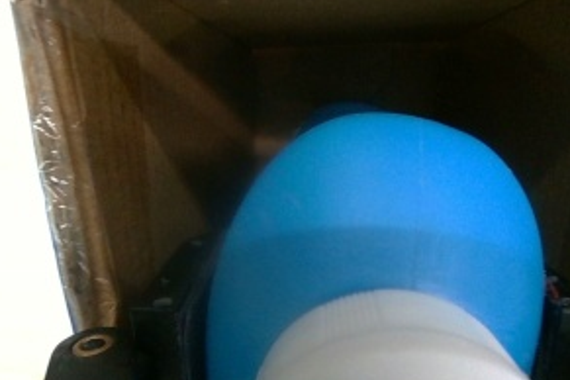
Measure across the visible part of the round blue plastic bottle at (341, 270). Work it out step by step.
Real span ≈ 5.5 cm
Endpoints: (210, 309), (531, 215)
Apparent span = sqrt((531 - 210)^2 + (309 - 215)^2) = 334 px
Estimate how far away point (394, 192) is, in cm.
6.2
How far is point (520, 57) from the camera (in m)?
0.101
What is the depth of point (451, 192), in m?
0.063
